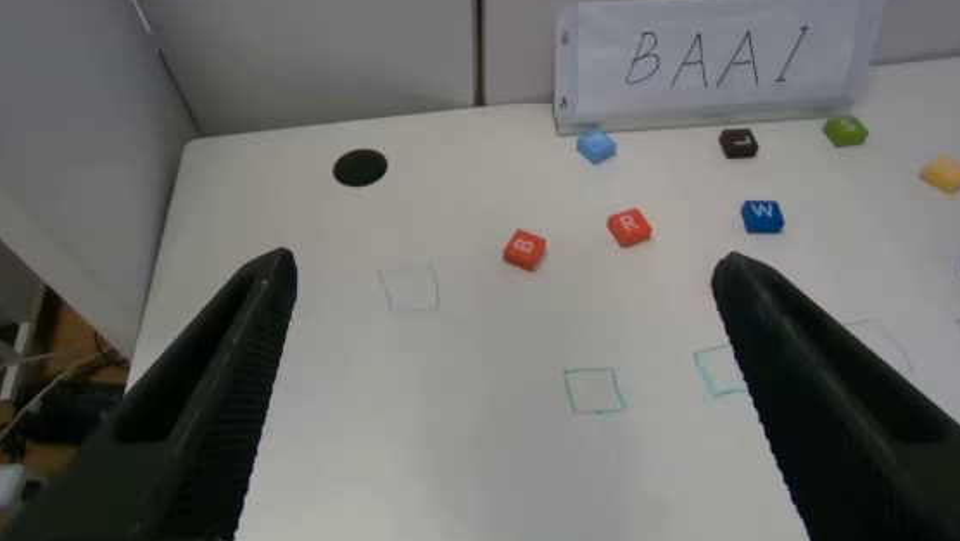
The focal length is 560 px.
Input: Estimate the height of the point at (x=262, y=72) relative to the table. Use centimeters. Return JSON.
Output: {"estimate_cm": 6.1}
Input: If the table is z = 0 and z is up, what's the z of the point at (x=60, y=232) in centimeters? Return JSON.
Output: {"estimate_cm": 11.9}
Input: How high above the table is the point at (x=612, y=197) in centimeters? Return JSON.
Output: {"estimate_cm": 0.0}
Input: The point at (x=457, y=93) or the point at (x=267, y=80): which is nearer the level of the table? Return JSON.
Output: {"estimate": "point at (x=457, y=93)"}
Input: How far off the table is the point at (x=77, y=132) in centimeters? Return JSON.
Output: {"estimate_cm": 13.7}
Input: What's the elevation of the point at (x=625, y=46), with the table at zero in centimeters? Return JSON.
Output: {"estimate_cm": 7.7}
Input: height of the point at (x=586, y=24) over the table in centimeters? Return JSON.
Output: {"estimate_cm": 9.7}
